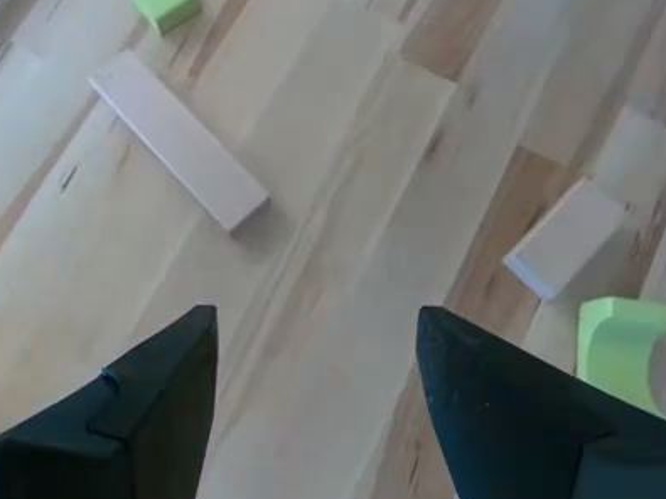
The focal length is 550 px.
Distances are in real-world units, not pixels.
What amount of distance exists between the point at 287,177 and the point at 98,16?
157 mm

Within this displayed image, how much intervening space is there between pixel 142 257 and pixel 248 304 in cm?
6.3

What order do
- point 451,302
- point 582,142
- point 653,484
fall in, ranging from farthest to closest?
point 582,142, point 451,302, point 653,484

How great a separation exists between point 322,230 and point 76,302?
137 mm

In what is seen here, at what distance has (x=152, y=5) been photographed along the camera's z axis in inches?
12.07

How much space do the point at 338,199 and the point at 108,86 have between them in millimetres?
145

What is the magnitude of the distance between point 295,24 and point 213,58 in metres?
0.054

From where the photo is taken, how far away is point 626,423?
68 mm

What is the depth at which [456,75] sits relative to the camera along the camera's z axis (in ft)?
1.069

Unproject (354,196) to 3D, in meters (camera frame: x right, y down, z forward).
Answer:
(0.011, -0.029, 0.304)

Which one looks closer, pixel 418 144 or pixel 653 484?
pixel 653 484

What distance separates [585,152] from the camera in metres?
0.320

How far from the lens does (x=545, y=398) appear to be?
7.3 cm

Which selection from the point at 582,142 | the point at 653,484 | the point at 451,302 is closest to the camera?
the point at 653,484

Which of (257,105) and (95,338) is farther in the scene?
(257,105)

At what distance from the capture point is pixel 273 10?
1.073 ft

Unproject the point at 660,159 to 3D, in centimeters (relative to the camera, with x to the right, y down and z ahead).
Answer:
(18.1, -5.1, 32.2)

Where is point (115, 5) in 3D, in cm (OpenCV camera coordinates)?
(-13.4, -15.0, 32.0)

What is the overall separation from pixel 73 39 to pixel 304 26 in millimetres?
140

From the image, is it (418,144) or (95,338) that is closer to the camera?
(95,338)

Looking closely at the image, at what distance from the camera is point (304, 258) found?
0.294 m

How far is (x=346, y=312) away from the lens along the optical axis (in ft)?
0.950

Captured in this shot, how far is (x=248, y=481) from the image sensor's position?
0.878ft
